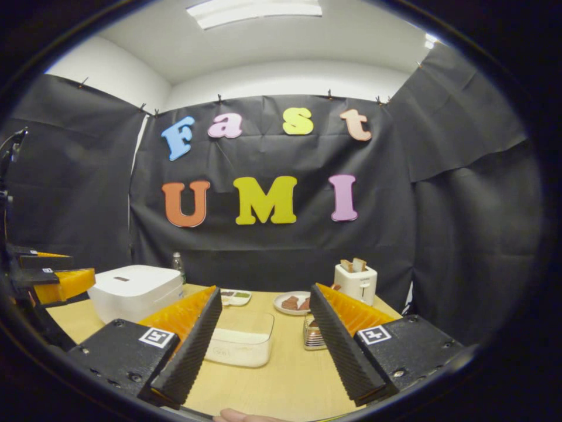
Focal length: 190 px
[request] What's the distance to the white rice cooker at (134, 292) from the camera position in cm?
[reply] 32.8 cm
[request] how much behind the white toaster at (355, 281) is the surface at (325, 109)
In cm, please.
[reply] 57.7 cm
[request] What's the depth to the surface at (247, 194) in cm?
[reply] 107.6 cm
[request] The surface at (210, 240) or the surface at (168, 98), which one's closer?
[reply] the surface at (210, 240)
